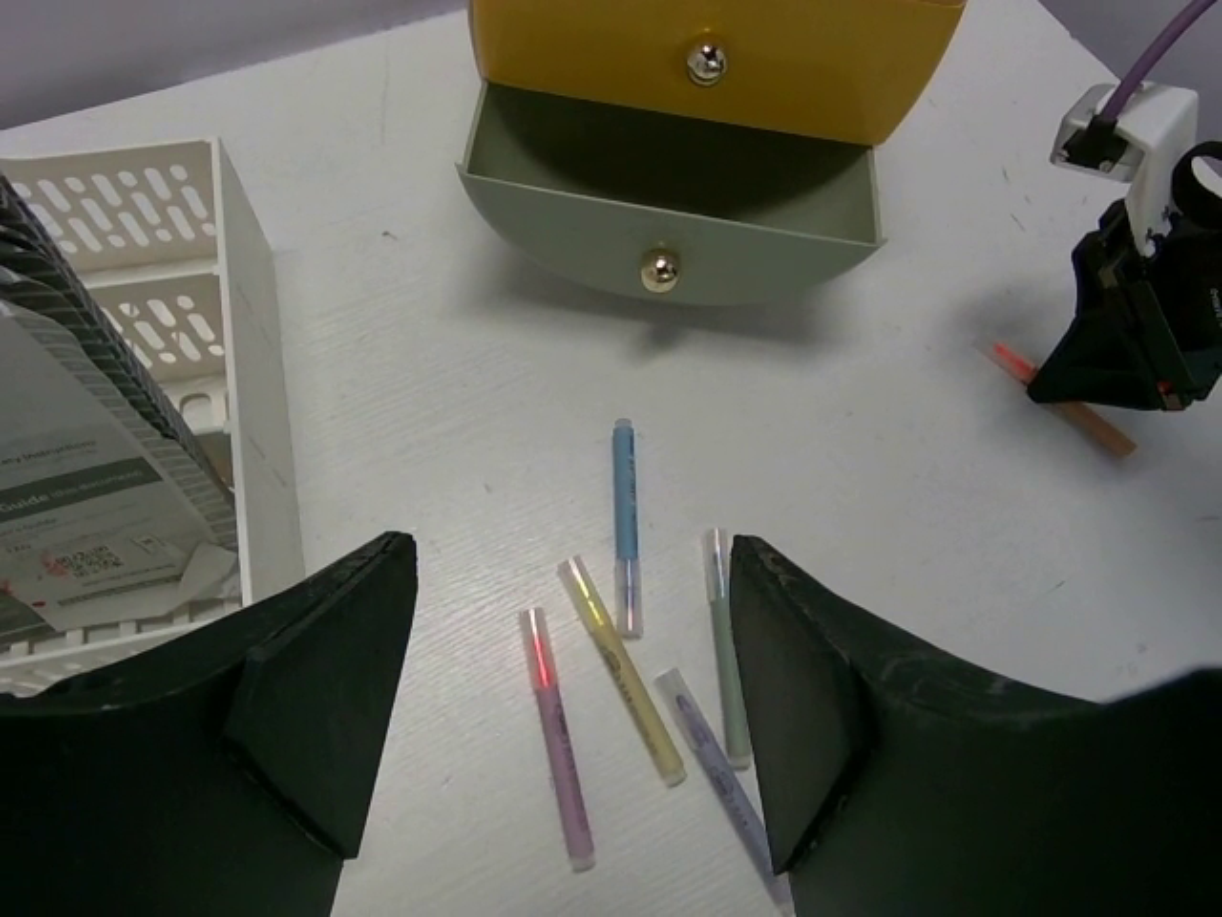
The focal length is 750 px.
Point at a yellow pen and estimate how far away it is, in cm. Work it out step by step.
Position in the image: (575, 577)
Edges: (567, 561), (678, 783)
Size in the image = sqrt((678 - 567)^2 + (783 - 561)^2) = 248 px
Actual size: about 11.9 cm
Distance from the camera = focal length * actual size / size in the image = 750 * 11.9 / 248 = 36.0 cm
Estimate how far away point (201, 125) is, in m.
0.482
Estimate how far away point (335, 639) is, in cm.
10.5
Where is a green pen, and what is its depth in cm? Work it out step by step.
Position in the image: (715, 539)
Edges: (715, 530), (739, 768)
Size in the image = sqrt((739 - 715)^2 + (768 - 530)^2) = 239 px
Actual size: about 11.9 cm
Distance from the camera = focal length * actual size / size in the image = 750 * 11.9 / 239 = 37.3 cm
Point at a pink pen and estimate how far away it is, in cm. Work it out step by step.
Position in the image: (579, 841)
Edges: (529, 611), (585, 870)
Size in the image = sqrt((585 - 529)^2 + (870 - 611)^2) = 265 px
Actual size: about 12.0 cm
Distance from the camera = focal length * actual size / size in the image = 750 * 12.0 / 265 = 34.0 cm
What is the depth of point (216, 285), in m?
0.351
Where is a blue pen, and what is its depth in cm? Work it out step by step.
Position in the image: (631, 625)
Edges: (624, 419), (630, 636)
Size in the image = sqrt((630 - 624)^2 + (636 - 419)^2) = 217 px
Actual size: about 11.9 cm
Distance from the camera = focal length * actual size / size in the image = 750 * 11.9 / 217 = 41.1 cm
